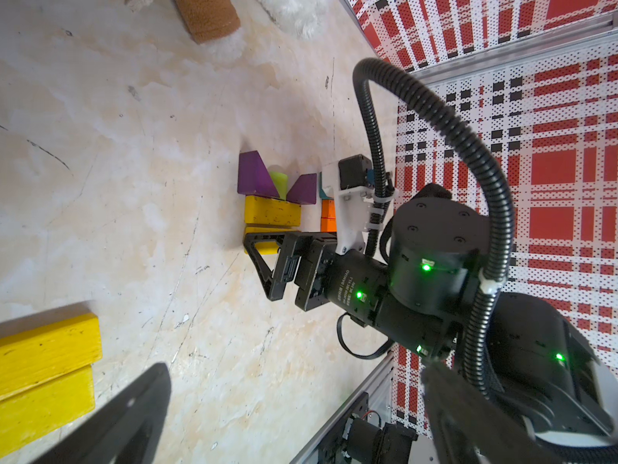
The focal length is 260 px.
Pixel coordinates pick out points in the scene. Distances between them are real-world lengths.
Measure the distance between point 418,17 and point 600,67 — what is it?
38.3 cm

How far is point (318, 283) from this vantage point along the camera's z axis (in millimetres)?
255

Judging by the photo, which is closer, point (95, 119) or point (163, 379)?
point (163, 379)

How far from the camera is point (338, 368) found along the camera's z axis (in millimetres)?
502

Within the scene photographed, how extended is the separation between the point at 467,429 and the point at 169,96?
0.271 m

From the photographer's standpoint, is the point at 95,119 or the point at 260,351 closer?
the point at 95,119

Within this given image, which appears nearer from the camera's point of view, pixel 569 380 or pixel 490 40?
pixel 569 380

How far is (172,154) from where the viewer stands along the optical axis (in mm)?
223

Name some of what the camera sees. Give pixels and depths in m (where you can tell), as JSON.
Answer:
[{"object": "teal block", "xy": [321, 191]}, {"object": "bench", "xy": [82, 161], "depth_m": 0.171}, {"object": "purple triangle", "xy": [254, 176], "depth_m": 0.272}, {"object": "yellow block", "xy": [271, 211], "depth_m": 0.310}, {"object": "lime-green cylinder", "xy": [279, 186], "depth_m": 0.319}]

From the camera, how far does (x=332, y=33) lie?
0.434m

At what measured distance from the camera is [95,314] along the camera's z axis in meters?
0.183

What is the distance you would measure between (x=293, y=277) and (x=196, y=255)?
96mm

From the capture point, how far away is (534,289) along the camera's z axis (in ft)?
2.009

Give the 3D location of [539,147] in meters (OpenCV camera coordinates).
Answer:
(0.516, -0.179, 0.611)

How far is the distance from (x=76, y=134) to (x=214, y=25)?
13.2 cm

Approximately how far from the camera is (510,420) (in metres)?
0.069

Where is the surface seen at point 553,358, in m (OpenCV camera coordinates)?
(0.165, 0.080, 0.187)

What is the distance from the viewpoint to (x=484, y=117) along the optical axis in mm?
668
